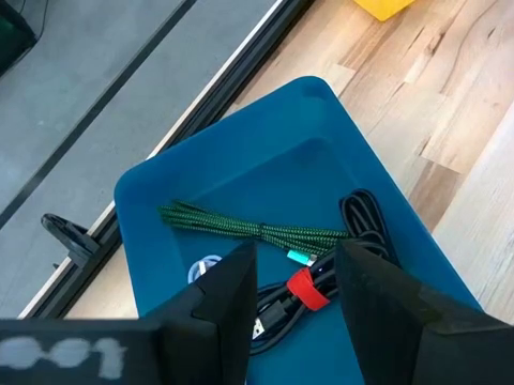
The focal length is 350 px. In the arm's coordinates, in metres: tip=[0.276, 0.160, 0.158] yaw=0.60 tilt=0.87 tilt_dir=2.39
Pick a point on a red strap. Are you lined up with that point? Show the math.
Red strap: at (300, 283)
Going straight down, the gripper lands at: (341, 325)
Error right in the image ≈ -0.022 m
Error up in the image ≈ 0.024 m
Image right, in the arm's axes = (cos(yaw), sin(yaw)) = (cos(0.60), sin(0.60)) = (0.825, 0.565)
Image up, in the arm's axes = (-sin(yaw), cos(yaw)) = (-0.565, 0.825)
Move = error right * image right + error up * image up = -0.022 * (0.825, 0.565) + 0.024 * (-0.565, 0.825) = (-0.032, 0.007) m
Target = tip + move = (0.276, 0.160) + (-0.032, 0.007) = (0.244, 0.167) m
Length of the move = sqrt((-0.032)^2 + 0.007^2) = 0.033 m
Lined up (within 0.02 m)? 0.033 >= 0.02, so no
